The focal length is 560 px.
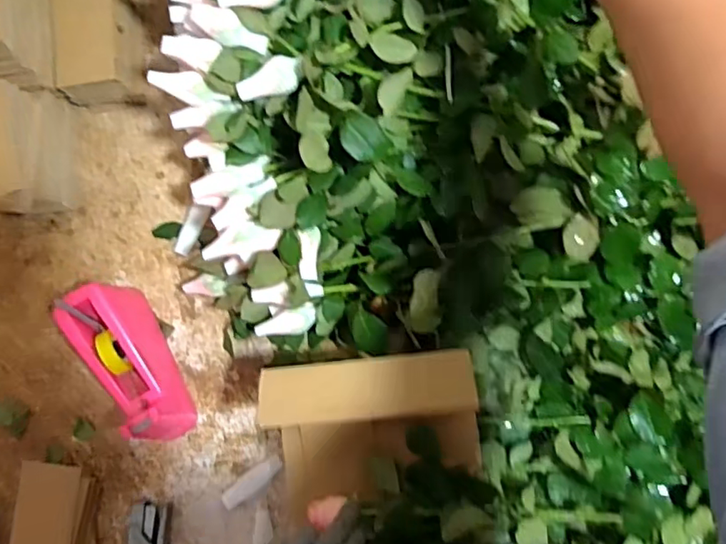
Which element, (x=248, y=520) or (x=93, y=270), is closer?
(x=248, y=520)

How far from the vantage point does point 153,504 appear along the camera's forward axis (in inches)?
26.55

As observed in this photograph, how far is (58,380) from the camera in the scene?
73.2cm

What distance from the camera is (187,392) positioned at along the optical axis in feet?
2.30

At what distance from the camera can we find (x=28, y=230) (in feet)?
2.44

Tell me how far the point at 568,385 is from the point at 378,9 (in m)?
0.45

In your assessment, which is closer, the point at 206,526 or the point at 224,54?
the point at 224,54

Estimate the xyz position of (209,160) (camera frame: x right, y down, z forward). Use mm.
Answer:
(-165, -119, 602)

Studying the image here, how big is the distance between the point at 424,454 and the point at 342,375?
120mm

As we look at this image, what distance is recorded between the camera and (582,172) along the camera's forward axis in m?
0.58

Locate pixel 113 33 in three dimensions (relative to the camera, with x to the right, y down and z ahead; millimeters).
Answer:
(-316, -302, 709)

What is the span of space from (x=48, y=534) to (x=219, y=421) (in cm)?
24.2

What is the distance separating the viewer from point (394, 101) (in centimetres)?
55.4

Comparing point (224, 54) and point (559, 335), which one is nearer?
point (224, 54)

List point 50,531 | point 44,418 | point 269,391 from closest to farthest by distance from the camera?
point 269,391 → point 50,531 → point 44,418

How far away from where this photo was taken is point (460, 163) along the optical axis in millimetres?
604

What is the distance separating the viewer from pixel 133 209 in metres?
0.75

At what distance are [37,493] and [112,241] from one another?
1.083 ft

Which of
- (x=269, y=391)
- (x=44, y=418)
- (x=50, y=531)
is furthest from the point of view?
(x=44, y=418)

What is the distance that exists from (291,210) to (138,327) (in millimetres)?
249

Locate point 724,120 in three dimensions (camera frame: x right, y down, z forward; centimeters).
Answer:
(17.2, -7.2, 28.8)

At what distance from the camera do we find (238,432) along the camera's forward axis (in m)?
0.69

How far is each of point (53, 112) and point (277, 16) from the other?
1.115ft
